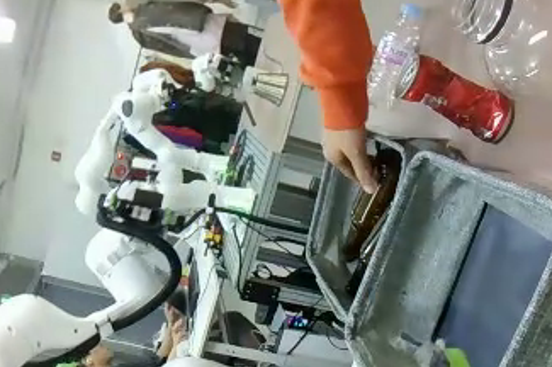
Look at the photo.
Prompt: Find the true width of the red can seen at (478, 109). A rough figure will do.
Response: 5 cm.

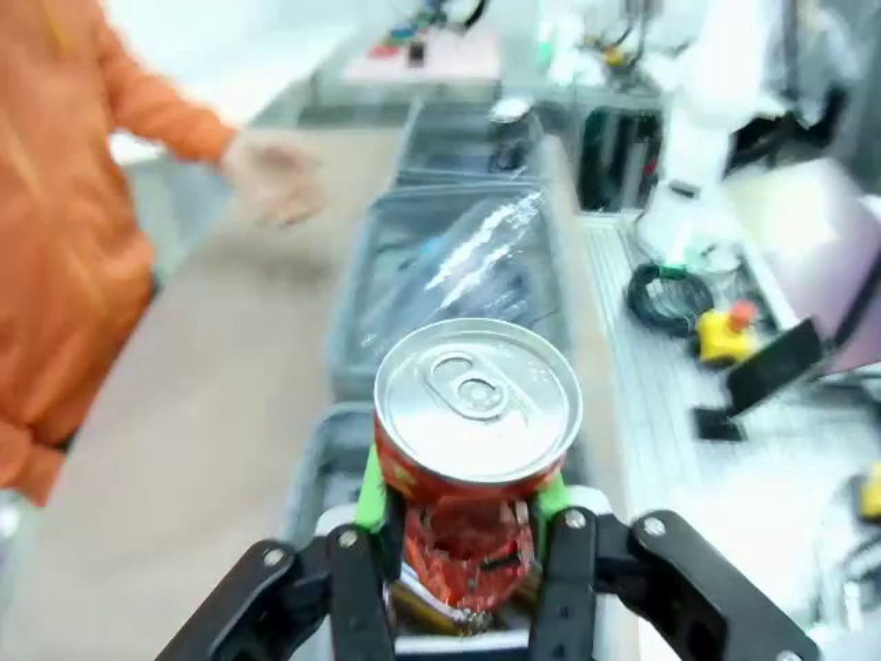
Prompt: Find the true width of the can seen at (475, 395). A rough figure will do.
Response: 5 cm.

